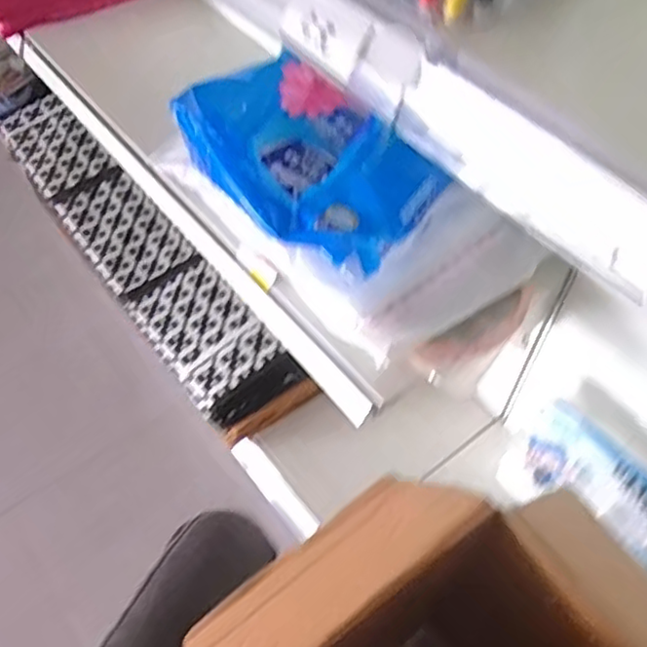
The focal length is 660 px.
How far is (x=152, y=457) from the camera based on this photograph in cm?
126.0

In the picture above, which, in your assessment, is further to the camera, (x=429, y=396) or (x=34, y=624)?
(x=34, y=624)

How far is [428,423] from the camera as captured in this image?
105.3 centimetres

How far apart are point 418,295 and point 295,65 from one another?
1.103 feet

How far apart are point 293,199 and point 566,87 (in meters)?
0.358

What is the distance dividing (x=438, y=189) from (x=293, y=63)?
266 mm

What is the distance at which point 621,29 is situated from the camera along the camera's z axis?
17.63 inches

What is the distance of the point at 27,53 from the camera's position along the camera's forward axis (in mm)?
1138

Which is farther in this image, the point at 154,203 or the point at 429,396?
the point at 154,203

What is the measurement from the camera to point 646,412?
33.47 inches

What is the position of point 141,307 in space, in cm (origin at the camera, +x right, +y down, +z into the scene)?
(-31.4, -2.8, 113.8)

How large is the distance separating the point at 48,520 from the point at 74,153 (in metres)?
0.725

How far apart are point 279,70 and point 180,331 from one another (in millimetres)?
465

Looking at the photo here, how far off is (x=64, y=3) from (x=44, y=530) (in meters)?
0.913

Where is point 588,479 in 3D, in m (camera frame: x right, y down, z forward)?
(0.357, 0.211, 0.888)

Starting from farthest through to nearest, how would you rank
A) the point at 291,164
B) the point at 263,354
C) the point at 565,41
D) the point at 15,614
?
the point at 15,614
the point at 263,354
the point at 291,164
the point at 565,41

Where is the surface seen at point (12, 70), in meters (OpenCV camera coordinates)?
(-0.668, -0.543, 1.415)

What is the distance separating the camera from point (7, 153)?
1.500 metres

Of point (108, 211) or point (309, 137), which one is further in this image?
point (108, 211)

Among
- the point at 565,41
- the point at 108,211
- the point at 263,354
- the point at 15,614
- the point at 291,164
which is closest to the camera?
the point at 565,41

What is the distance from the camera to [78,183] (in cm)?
132.6

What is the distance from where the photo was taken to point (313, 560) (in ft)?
1.532

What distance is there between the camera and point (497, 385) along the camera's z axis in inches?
41.28
